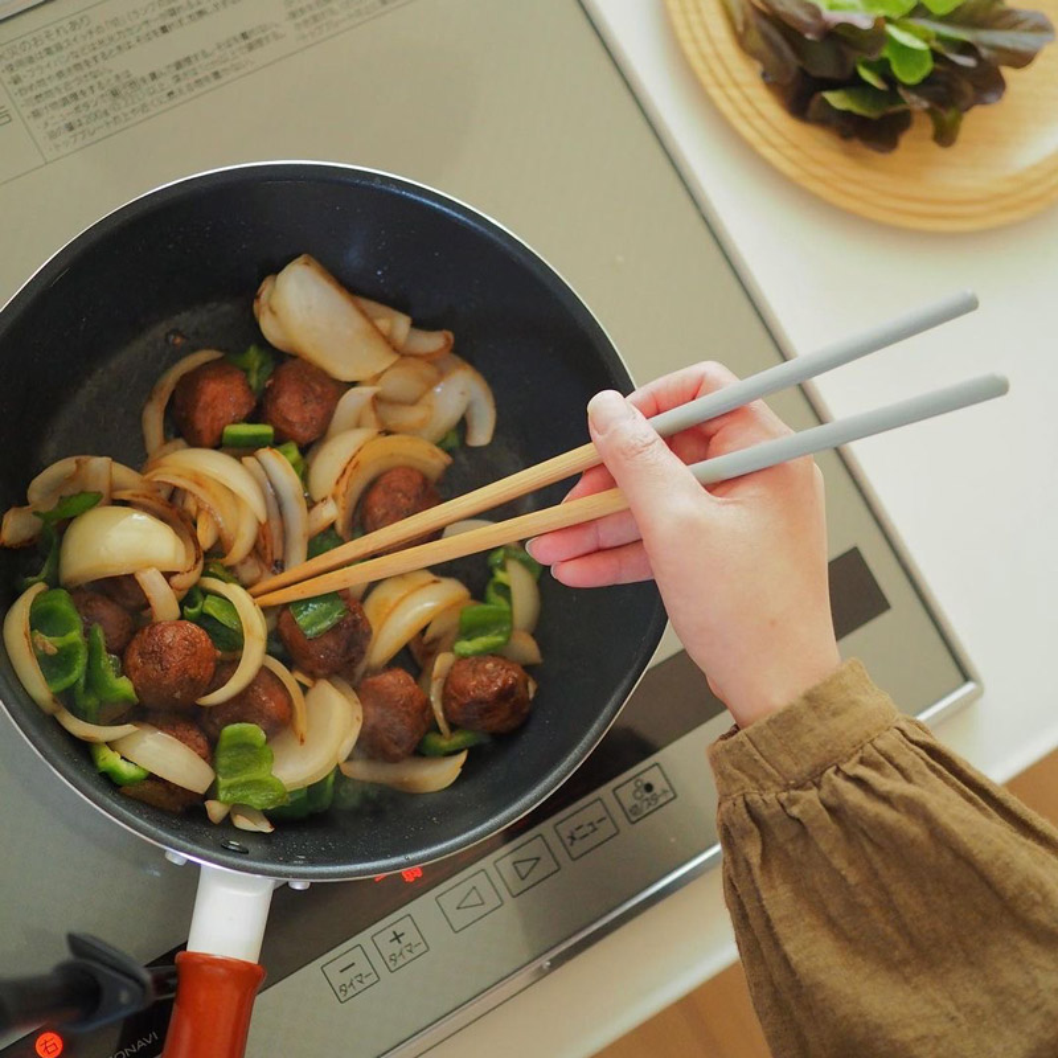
measured distance the sliced onion seen at x=322, y=323 to the green bell pepper slice seen at x=58, y=639 (centimeters):
18.0
the wooden chopstick seen at x=616, y=496 z distance from camera (centimeters):
61.0
distance between the wooden chopstick seen at x=616, y=496 and the spot at x=439, y=689 (centimeters):
14.9
